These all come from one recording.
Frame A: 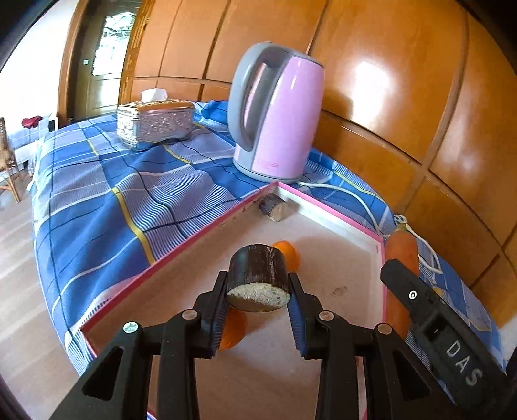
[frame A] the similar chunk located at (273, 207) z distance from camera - 24.4 centimetres
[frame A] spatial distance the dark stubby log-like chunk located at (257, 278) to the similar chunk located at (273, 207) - 16.0 centimetres
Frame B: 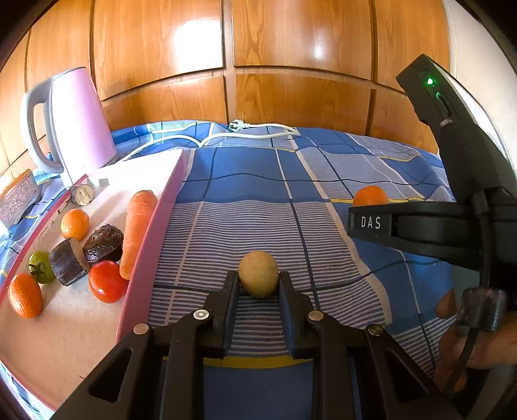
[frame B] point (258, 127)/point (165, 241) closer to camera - Point (165, 241)
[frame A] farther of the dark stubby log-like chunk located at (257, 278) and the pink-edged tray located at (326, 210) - The pink-edged tray
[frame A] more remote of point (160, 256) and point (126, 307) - Point (160, 256)
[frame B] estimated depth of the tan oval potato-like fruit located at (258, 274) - 10.9 centimetres
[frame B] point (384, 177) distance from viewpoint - 26.6 centimetres
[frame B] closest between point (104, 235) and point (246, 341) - Point (246, 341)
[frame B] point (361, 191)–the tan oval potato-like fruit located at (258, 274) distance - 13.1 centimetres
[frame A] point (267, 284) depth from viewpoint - 9.1 centimetres
